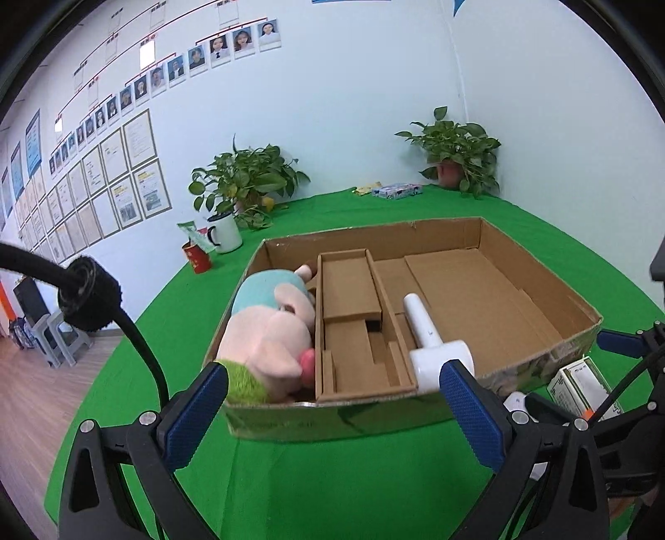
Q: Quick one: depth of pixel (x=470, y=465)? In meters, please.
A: ~0.172 meters.
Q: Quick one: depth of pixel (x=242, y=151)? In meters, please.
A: ~1.066 meters.
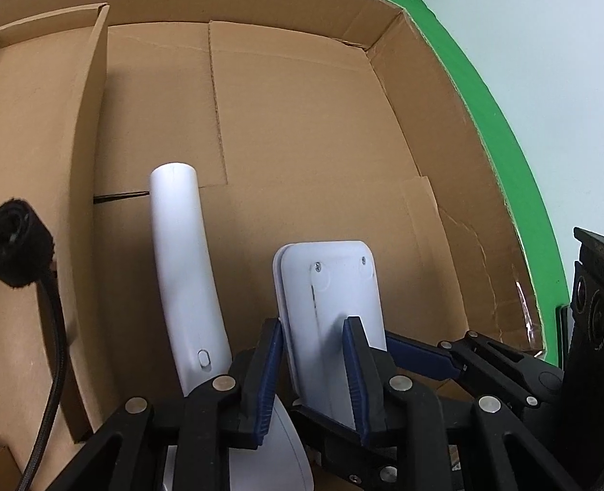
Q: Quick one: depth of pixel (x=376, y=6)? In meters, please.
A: ~0.232 meters.
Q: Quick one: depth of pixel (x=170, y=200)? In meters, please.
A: ~0.121 meters.
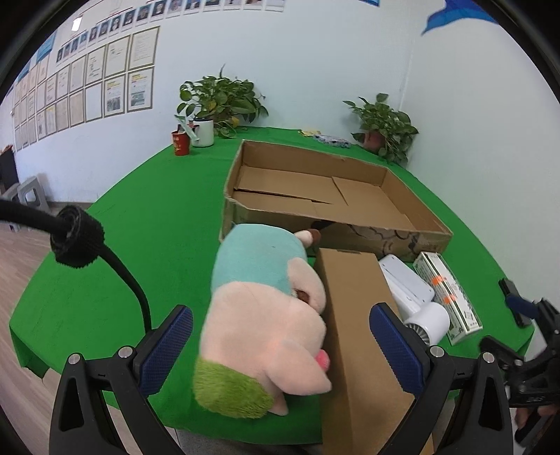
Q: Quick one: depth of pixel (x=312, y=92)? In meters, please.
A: ~1.160 meters.
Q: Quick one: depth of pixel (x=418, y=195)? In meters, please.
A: ~0.790 meters.
